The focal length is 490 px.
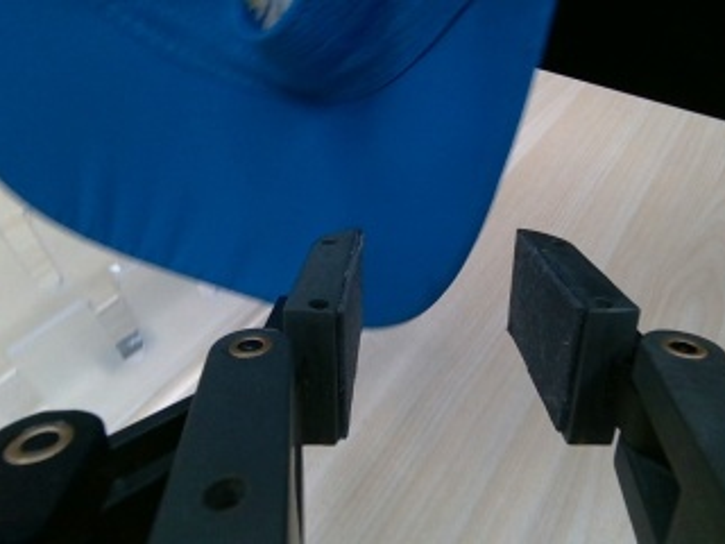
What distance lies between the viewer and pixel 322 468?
201mm

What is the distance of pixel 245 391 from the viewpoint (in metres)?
0.065

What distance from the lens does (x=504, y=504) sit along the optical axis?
0.604ft

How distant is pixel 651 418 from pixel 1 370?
26.7 centimetres

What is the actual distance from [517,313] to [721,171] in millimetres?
294

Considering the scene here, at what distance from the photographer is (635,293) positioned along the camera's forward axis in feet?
0.804

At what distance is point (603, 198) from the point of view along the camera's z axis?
0.973 ft

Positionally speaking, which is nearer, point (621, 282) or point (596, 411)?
point (596, 411)

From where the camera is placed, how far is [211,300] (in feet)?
0.848

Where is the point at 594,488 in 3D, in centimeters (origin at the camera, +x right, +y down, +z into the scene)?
(9.1, 8.5, 18.5)

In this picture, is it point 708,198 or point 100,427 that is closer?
point 100,427

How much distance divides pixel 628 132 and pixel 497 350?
0.221 m

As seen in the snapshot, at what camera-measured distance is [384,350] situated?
0.236m

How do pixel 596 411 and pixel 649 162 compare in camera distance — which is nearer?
pixel 596 411

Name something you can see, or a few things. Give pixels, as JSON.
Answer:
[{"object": "blue brim", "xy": [263, 148]}]

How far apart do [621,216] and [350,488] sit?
220 mm

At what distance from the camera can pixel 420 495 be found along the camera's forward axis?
19.0 cm

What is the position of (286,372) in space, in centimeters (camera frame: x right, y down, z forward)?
(-1.0, 1.4, 6.9)
